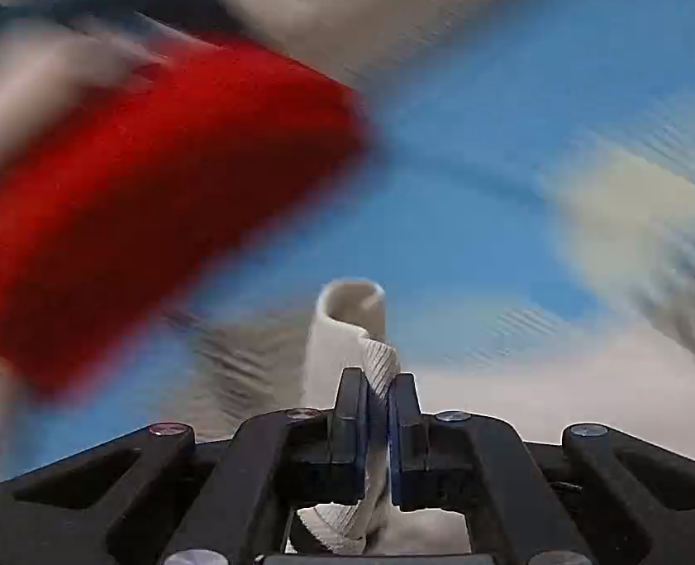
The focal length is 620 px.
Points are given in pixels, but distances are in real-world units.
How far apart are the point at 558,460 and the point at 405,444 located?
0.083ft

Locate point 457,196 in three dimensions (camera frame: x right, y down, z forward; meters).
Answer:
(0.105, -0.082, 0.585)

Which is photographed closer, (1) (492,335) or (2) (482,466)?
(2) (482,466)

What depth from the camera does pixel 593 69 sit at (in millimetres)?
612

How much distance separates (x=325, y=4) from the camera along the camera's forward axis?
1.12 meters

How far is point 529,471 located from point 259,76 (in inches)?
26.69

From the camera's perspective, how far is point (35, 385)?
78.0 cm

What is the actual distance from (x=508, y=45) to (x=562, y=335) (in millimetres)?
577

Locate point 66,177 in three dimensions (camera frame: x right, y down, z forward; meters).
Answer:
(-0.333, -0.119, 0.673)

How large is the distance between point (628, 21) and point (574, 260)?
420mm

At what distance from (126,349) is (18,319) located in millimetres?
148

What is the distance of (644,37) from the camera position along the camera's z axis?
595 millimetres

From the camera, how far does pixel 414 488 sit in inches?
3.73

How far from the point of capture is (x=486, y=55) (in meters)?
0.84

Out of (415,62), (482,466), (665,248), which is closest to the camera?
(482,466)

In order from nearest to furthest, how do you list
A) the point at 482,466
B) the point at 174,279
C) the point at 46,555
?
the point at 46,555 < the point at 482,466 < the point at 174,279

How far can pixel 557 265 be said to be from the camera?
0.43 meters

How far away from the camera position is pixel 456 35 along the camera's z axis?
99.2 cm

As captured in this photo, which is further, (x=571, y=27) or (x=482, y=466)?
(x=571, y=27)

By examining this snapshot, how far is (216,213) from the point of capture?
2.386 feet

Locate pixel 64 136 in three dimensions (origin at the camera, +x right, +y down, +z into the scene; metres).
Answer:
(-0.378, -0.186, 0.745)

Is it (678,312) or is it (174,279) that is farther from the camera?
(174,279)

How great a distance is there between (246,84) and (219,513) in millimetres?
669
